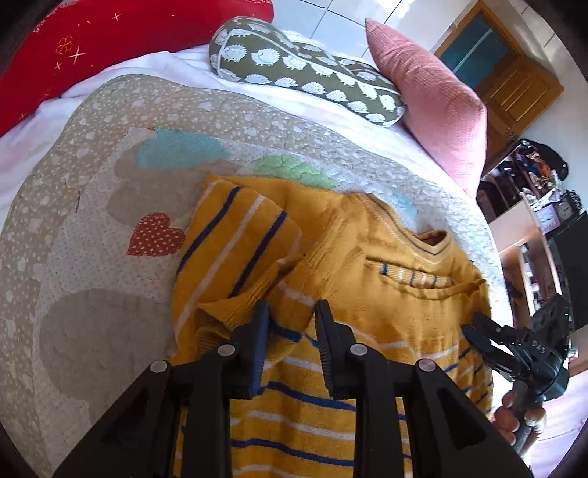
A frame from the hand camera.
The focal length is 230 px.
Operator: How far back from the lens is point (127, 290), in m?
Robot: Roughly 0.128 meters.
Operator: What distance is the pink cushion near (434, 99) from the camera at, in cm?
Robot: About 26.8 centimeters from the camera.
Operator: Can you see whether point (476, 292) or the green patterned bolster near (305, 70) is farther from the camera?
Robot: The green patterned bolster near (305, 70).
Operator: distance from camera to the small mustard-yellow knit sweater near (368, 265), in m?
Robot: It's 0.183 meters away.
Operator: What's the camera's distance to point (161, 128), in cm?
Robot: Close to 19.1 centimeters.
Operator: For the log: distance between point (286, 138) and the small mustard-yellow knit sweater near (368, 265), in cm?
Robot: I'd say 17.4 centimeters.
